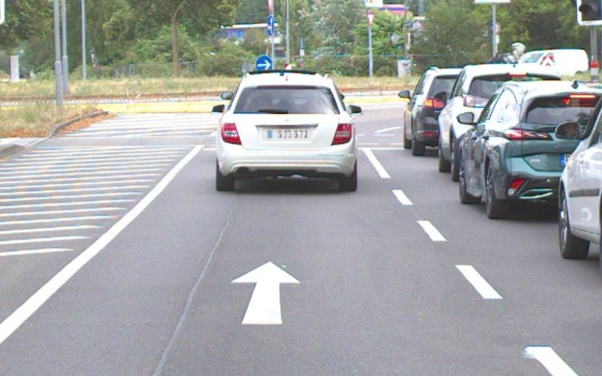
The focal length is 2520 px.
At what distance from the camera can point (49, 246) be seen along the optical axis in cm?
2152

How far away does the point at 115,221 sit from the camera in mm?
24637

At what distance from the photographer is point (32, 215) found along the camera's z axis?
26.1 meters

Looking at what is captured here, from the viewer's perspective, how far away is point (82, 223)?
80.3 feet

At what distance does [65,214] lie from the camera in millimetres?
25978

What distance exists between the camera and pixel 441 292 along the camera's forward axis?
17.2 m

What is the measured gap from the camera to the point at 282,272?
1886cm

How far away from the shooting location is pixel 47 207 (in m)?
27.4

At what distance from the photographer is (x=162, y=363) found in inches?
516
